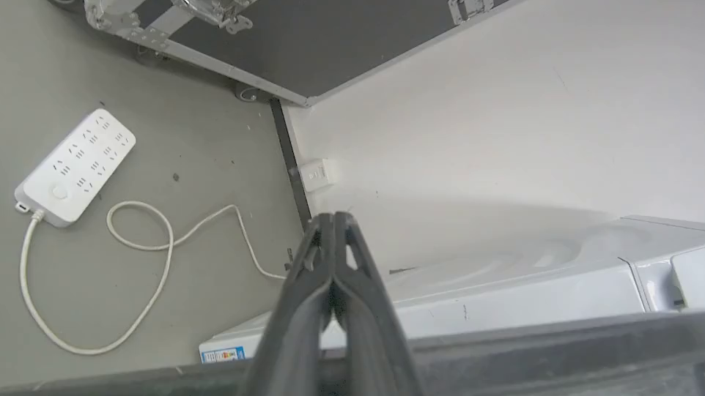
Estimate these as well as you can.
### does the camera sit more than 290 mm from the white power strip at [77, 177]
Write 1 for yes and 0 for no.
1

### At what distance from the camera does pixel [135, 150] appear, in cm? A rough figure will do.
Approximately 75 cm

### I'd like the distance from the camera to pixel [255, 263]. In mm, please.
Approximately 955 mm

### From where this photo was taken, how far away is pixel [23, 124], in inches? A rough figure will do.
Approximately 22 in

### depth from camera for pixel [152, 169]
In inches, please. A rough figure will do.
Approximately 31 in

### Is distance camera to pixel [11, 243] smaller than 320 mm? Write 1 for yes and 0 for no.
0

